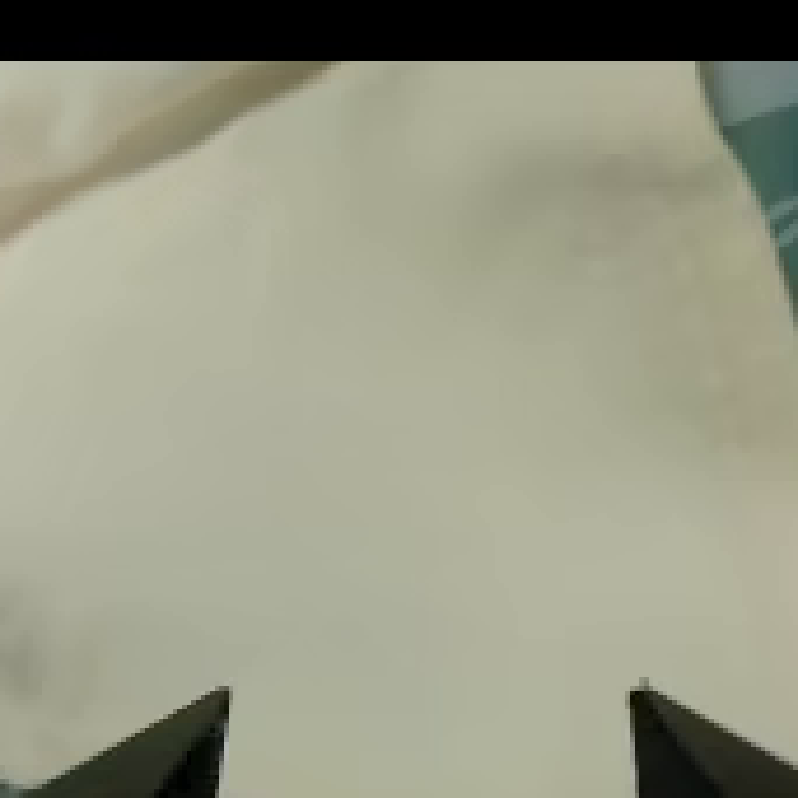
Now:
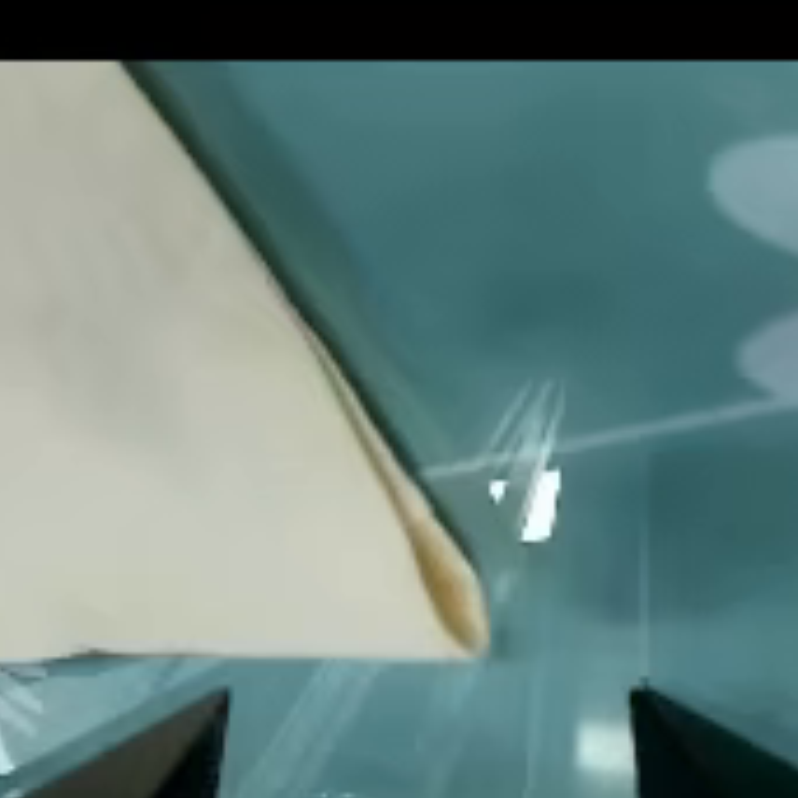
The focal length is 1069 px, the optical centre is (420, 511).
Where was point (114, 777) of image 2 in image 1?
on the gripper
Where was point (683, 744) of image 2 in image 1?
on the gripper
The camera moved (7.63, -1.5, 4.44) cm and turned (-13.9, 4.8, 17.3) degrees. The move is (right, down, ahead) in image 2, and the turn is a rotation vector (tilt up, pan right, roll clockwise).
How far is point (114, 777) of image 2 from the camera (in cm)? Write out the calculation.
Same point in image 1: it moves with the camera, so can't triangulate
Depth ≈ 15.1 cm
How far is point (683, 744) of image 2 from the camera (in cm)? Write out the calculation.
Same point in image 1: it moves with the camera, so can't triangulate
Depth ≈ 16.9 cm
